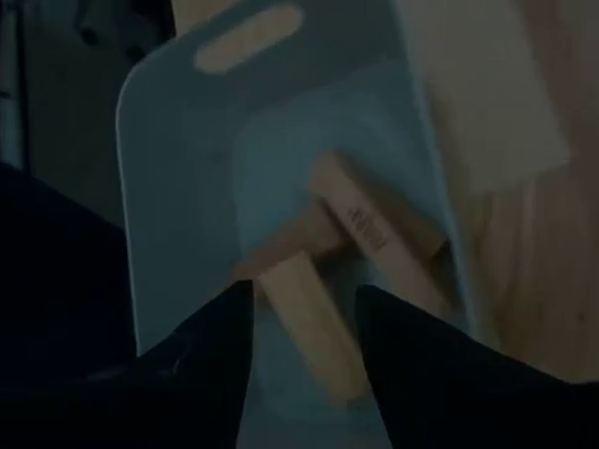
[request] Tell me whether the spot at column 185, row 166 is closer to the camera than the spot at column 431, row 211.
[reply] no
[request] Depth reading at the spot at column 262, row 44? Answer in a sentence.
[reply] Looking through the camera, the spot at column 262, row 44 is about 0.193 metres away.
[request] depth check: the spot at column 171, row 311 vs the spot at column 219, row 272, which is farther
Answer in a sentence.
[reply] Of the spot at column 171, row 311 and the spot at column 219, row 272, the more remote from the camera is the spot at column 219, row 272.
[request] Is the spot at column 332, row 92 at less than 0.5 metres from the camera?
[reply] yes
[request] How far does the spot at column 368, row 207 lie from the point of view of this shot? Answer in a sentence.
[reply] The spot at column 368, row 207 sits 0.170 metres from the camera.
